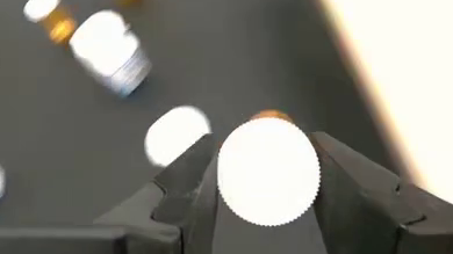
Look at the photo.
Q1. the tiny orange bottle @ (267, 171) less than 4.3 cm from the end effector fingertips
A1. Yes

